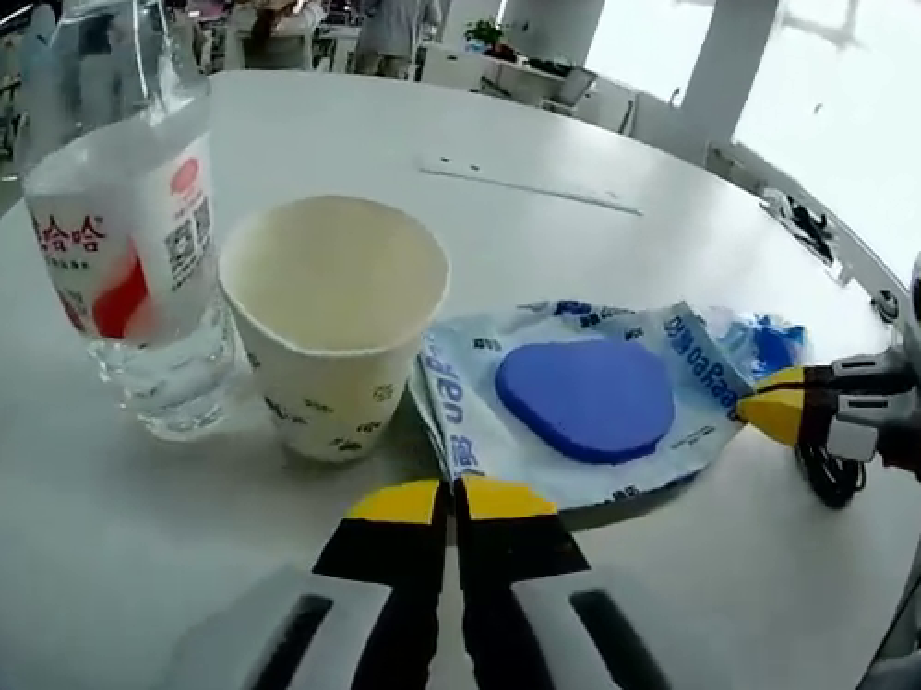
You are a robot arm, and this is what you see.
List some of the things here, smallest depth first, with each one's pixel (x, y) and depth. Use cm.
- white paper cup: [333, 299]; 13.9 cm
- blue oval object: [595, 401]; 17.8 cm
- white plastic strip: [602, 187]; 48.8 cm
- office chair: [294, 52]; 169.8 cm
- office chair: [578, 82]; 265.6 cm
- green potted plant: [488, 32]; 285.0 cm

